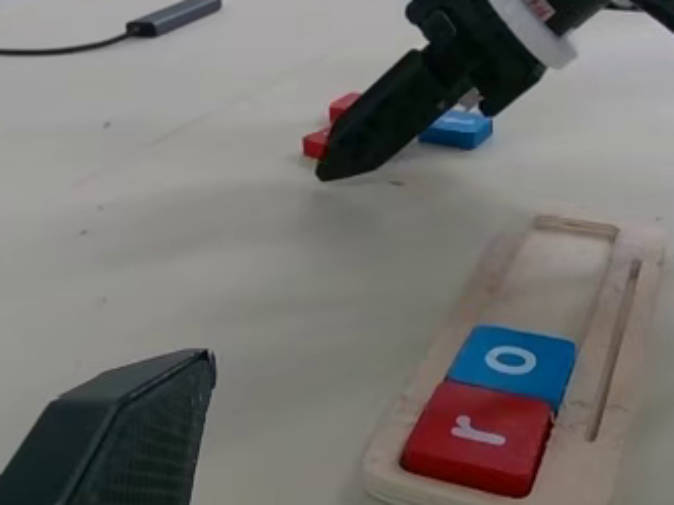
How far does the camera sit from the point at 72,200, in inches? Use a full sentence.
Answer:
The point at 72,200 sits 15.0 inches from the camera.
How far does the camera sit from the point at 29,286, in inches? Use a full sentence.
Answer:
The point at 29,286 sits 12.1 inches from the camera.
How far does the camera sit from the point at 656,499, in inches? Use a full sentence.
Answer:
The point at 656,499 sits 7.5 inches from the camera.
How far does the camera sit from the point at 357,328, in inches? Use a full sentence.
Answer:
The point at 357,328 sits 10.6 inches from the camera.
